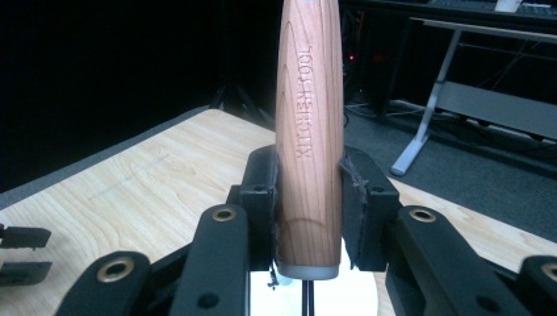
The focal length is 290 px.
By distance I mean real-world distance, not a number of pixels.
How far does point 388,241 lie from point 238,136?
0.542 m

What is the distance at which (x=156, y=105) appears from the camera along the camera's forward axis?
1478 millimetres

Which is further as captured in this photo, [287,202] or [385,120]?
[385,120]

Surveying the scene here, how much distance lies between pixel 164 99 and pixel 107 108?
0.954 ft

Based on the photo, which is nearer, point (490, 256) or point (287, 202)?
point (287, 202)

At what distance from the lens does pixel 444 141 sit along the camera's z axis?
160.8 centimetres

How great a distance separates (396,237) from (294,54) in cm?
6.3

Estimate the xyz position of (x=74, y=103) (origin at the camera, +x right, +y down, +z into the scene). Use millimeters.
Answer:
(-837, -223, 1164)

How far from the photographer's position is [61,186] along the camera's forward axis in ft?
1.527

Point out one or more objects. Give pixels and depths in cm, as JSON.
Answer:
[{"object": "wooden handle", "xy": [309, 132], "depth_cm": 9.1}]

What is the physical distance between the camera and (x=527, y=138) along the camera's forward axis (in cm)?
162.5

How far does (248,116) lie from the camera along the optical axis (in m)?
1.588

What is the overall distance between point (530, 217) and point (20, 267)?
1.563 m

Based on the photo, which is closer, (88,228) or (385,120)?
(88,228)

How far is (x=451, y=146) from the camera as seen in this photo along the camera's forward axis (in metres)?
1.564

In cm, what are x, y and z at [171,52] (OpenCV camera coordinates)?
(-52.0, -51.4, 138.7)

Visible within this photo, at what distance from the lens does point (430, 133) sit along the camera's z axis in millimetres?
1655

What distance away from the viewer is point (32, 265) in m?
0.288
